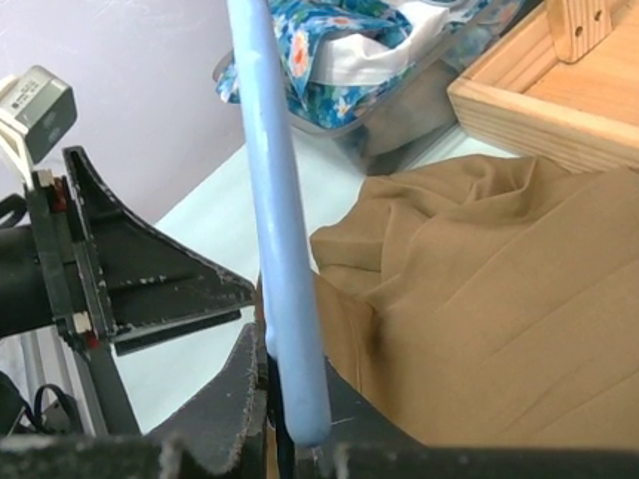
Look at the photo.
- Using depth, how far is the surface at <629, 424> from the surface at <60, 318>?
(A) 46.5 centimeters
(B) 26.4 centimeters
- B
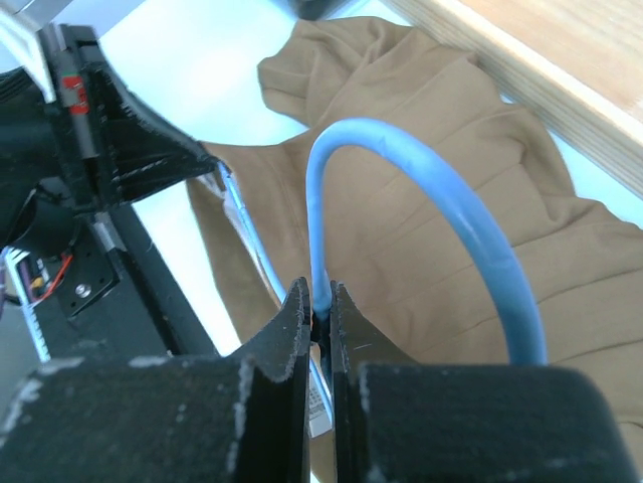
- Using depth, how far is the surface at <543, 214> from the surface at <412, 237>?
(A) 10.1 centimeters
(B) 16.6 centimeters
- A
